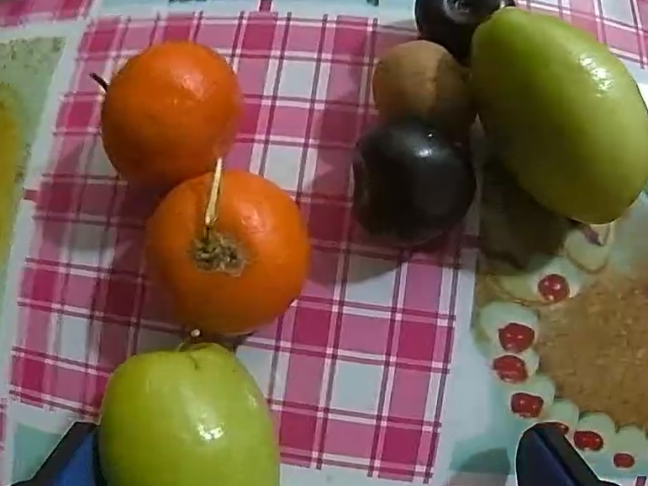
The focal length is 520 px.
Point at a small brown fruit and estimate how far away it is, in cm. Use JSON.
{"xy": [418, 80], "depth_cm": 10.8}
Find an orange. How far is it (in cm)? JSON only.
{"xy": [231, 281], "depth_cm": 10.1}
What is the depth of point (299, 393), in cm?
12.6
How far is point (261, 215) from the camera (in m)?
0.102
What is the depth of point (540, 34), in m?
0.090
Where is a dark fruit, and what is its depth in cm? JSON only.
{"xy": [455, 4], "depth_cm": 10.9}
